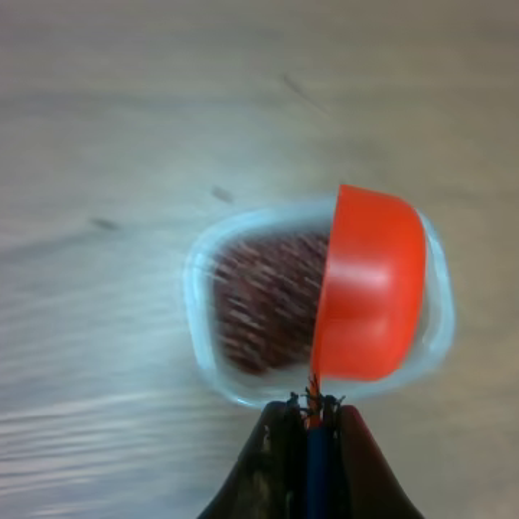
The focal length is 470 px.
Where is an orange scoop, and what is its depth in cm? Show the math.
Pixel: (376, 250)
Opposite edges: (357, 379), (388, 194)
Size in pixels = √((388 - 357)² + (379 - 194)²) = 188 px
True size ≈ 5.4 cm
Depth = focal length × true size / size in pixels = 470 × 5.4 / 188 = 13.5 cm
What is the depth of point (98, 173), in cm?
32.8
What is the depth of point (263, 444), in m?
0.07
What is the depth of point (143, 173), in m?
0.33
